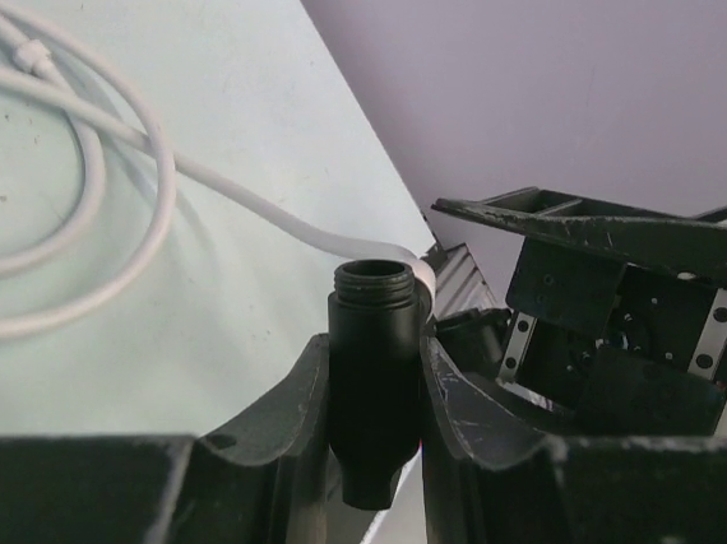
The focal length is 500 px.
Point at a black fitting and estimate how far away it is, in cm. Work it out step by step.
Pixel: (374, 306)
Edges: (373, 510), (376, 260)
Apparent span = √((376 − 373)² + (510 − 260)²) = 250 px
Physical span ≈ 6.5 cm
Depth = focal length × physical span / apparent span = 500 × 6.5 / 250 = 13.0 cm
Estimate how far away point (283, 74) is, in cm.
64.5
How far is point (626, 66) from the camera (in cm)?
64.9
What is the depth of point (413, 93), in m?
0.79
